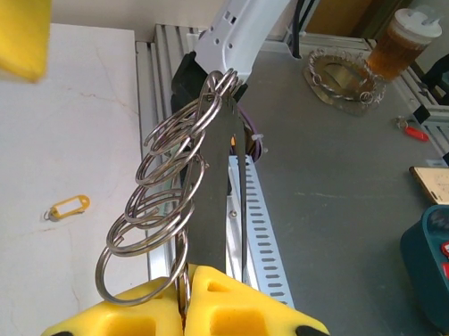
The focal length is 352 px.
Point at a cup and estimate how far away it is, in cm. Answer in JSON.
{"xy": [406, 37], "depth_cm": 66.2}
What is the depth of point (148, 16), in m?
0.709
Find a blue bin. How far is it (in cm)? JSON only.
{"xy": [437, 260], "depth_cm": 41.7}
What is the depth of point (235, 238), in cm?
46.3
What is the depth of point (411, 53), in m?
0.684
